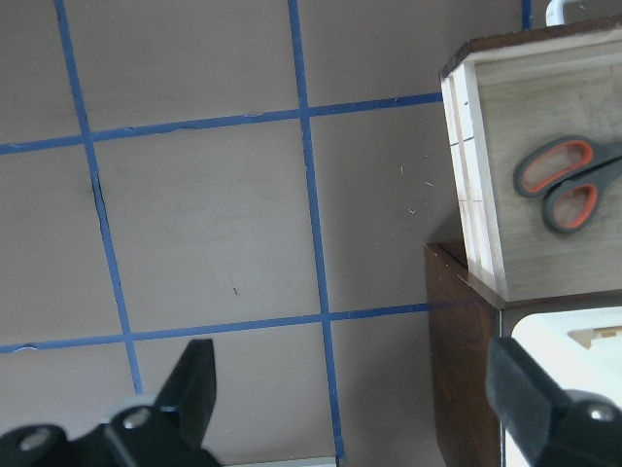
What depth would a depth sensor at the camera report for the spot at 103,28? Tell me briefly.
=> Estimated at 464 mm.
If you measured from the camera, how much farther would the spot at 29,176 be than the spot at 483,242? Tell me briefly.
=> Around 135 mm, I think.
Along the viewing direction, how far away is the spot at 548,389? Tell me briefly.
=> Close to 105 mm.
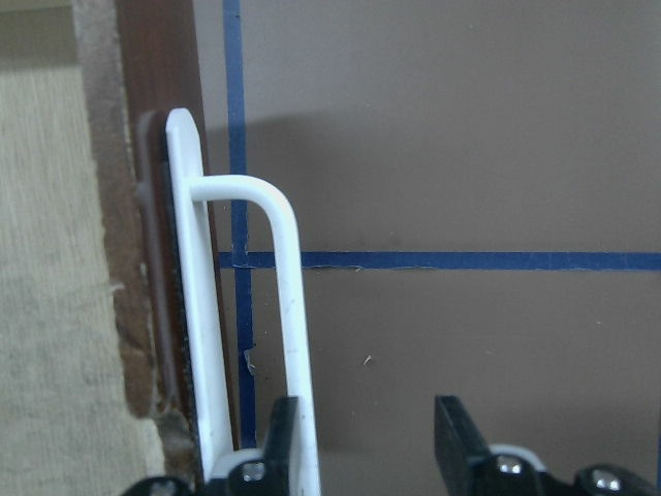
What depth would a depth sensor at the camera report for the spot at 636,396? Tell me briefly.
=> Estimated at 258 mm.
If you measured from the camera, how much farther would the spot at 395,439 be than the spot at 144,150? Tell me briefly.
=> Around 161 mm, I think.
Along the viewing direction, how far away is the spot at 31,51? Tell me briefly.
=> Close to 174 mm.
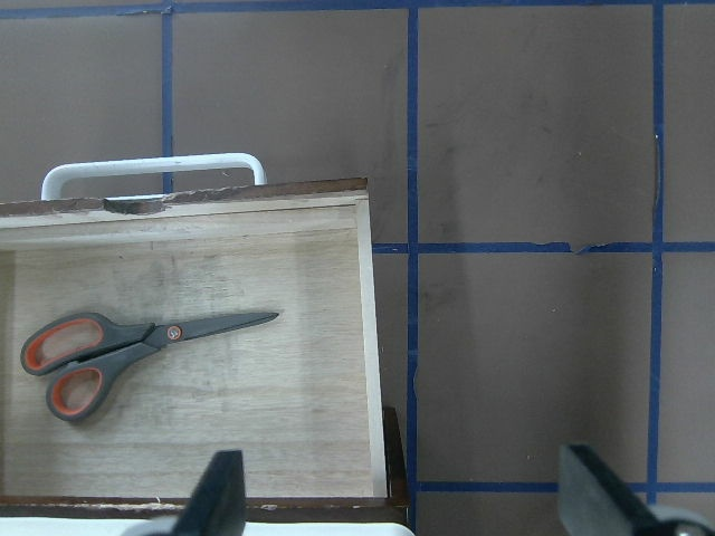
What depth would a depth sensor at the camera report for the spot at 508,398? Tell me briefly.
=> Estimated at 503 mm.
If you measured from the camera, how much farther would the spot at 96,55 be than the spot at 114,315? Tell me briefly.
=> Around 103 mm, I think.
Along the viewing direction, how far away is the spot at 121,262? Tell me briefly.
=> Close to 407 mm.
